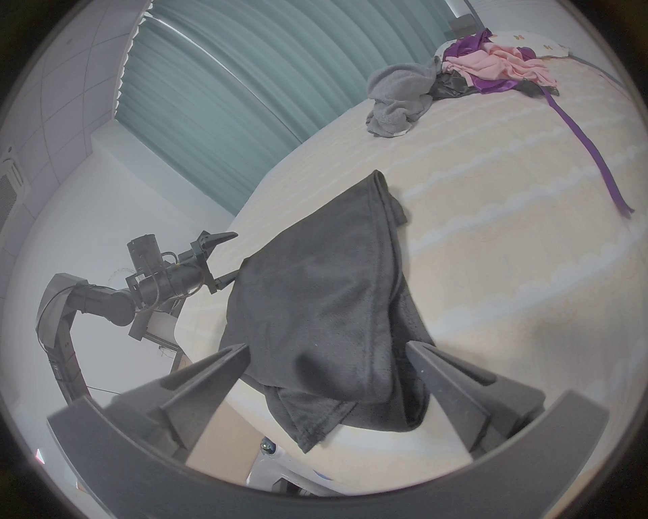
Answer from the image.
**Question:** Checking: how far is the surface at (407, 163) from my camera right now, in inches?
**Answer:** Around 8.5in.

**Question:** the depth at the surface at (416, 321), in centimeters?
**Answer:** It's 11.1cm away.

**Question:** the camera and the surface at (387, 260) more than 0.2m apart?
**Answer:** No.

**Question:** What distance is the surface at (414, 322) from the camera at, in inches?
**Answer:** The depth is 4.4in.

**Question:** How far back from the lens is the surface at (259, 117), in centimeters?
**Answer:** Depth: 129.7cm.

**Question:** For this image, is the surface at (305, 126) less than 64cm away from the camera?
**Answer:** No.

